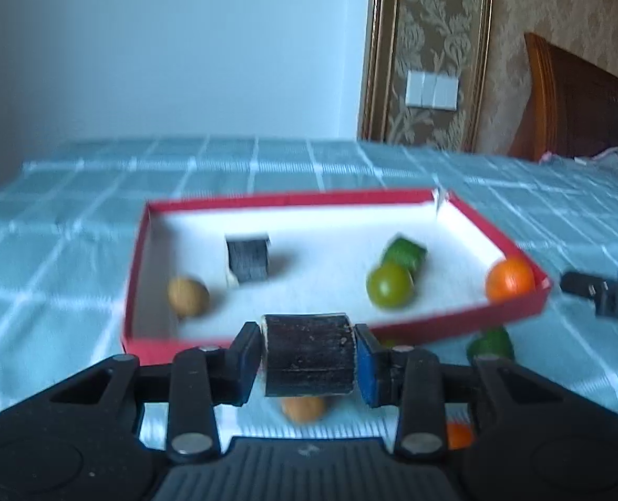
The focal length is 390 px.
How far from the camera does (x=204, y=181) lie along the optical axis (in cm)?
47.6

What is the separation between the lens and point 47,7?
1.851 ft

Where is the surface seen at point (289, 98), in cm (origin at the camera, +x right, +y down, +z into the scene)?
(-4.6, -35.5, 87.1)

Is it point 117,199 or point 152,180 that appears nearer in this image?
point 117,199

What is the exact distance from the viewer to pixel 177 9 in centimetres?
68.2

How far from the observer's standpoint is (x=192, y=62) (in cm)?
75.1

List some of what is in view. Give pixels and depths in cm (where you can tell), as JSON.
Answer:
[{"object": "green chunk", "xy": [404, 252], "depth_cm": 29.8}, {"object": "red box", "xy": [195, 347]}, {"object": "brown longan", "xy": [187, 296], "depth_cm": 23.8}, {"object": "green round fruit", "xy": [390, 285], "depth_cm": 26.3}, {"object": "dark sugarcane chunk", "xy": [309, 353], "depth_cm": 12.7}, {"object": "orange", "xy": [509, 278], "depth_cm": 26.6}]

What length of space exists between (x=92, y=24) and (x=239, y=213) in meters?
0.645

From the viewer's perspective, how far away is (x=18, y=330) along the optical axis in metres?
0.215

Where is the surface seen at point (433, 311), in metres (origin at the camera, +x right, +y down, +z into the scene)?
(0.093, 0.046, 0.282)

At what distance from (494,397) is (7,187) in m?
0.598

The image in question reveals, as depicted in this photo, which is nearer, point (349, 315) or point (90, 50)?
point (349, 315)

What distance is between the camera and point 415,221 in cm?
40.5

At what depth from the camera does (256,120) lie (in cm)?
86.9

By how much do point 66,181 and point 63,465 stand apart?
0.509 metres

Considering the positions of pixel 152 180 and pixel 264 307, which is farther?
pixel 152 180

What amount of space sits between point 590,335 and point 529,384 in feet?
0.840

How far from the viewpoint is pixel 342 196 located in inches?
15.08
